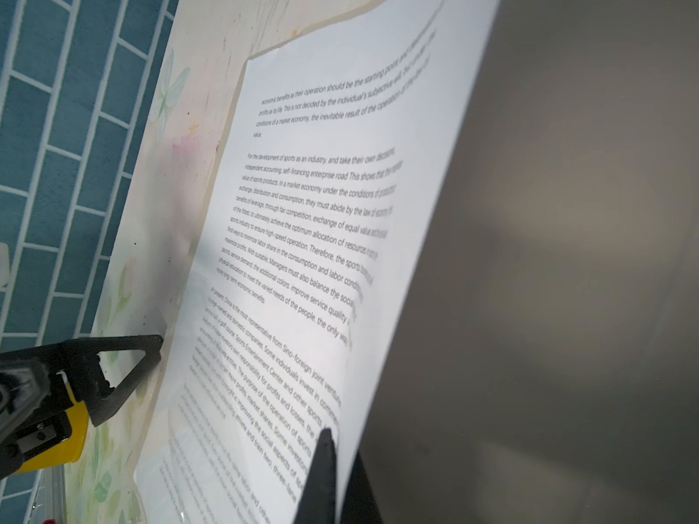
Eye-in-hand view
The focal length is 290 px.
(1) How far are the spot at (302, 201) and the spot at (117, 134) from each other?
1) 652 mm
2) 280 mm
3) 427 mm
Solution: 3)
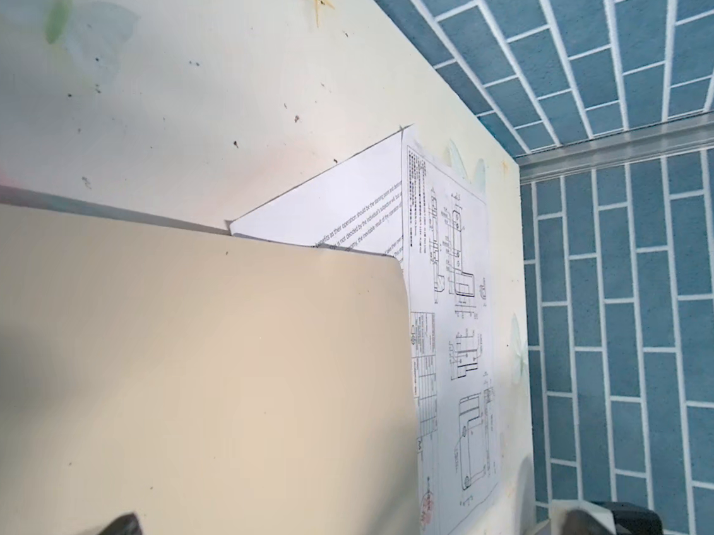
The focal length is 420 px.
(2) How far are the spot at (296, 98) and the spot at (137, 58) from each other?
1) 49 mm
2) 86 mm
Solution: 2)
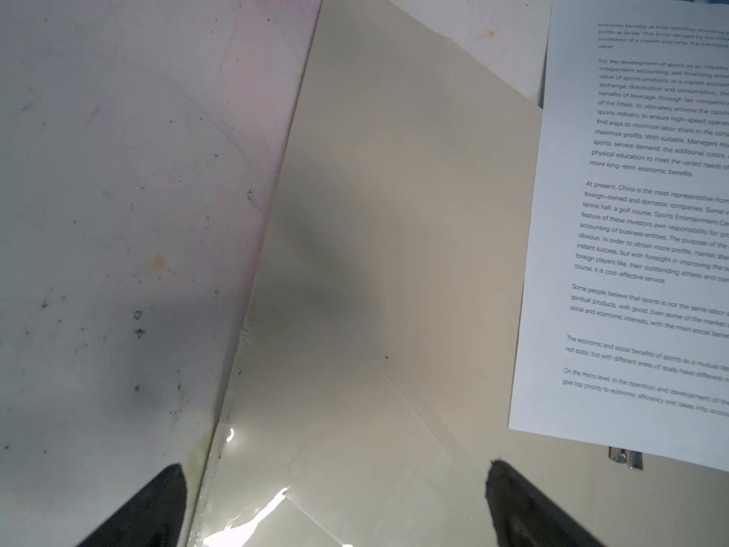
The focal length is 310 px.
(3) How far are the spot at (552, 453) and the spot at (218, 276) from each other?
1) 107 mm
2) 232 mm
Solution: 2)
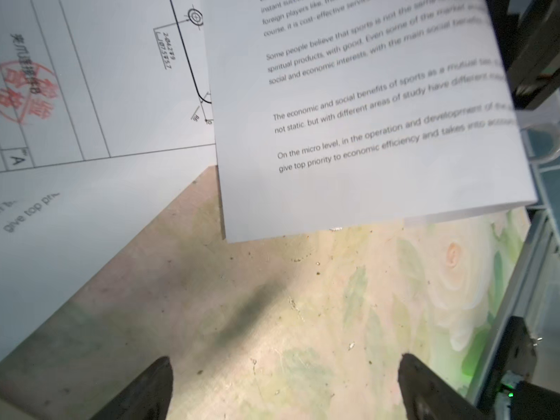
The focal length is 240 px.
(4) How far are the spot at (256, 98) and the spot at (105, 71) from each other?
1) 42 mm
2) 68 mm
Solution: 2)
